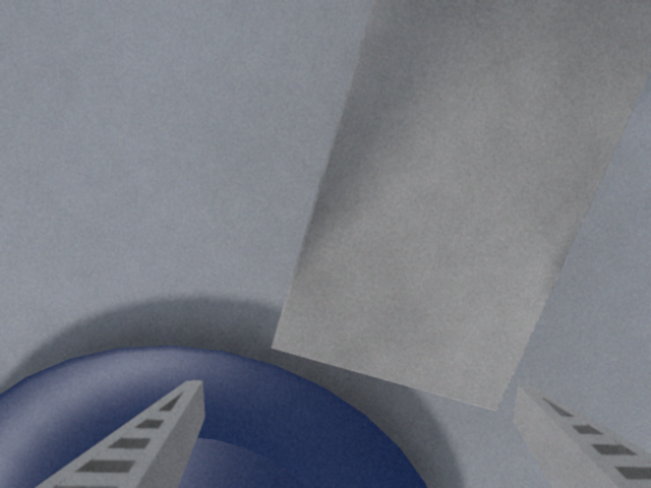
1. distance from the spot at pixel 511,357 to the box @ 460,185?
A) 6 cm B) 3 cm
A
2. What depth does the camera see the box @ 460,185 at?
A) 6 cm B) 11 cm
B
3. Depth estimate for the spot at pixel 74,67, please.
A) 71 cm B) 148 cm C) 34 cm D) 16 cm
D
